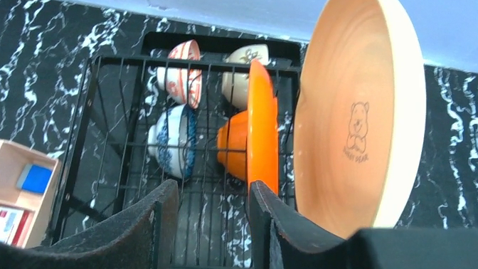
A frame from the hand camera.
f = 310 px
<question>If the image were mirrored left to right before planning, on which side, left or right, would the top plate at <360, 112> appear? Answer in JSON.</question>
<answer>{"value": "left"}</answer>
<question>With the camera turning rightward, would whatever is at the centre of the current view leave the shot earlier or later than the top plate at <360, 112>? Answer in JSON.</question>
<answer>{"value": "earlier"}</answer>
